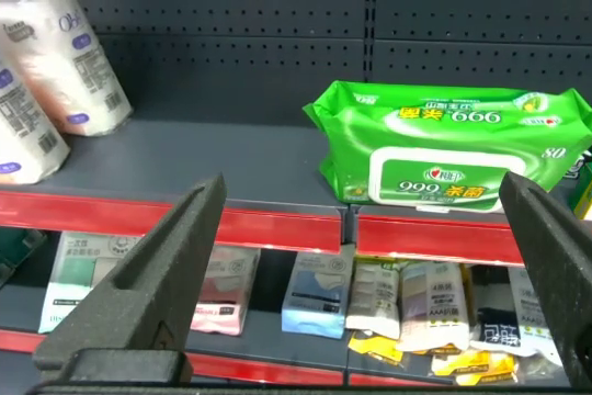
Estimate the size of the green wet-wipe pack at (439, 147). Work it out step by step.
Real size ~ 18.2 cm
Opposite edges: (330, 144), (580, 152)
Apparent size = sqrt((580 - 330)**2 + (152 - 144)**2) = 250 px
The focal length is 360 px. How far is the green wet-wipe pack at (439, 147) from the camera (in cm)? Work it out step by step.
Depth = focal length * real size / apparent size = 360 * 18.2 / 250 = 26.2 cm
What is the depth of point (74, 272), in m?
0.700
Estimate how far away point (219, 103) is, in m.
0.497
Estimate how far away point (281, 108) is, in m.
0.484
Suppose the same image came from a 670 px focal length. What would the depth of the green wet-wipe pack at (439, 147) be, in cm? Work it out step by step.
Depth = focal length * real size / apparent size = 670 * 18.2 / 250 = 48.8 cm
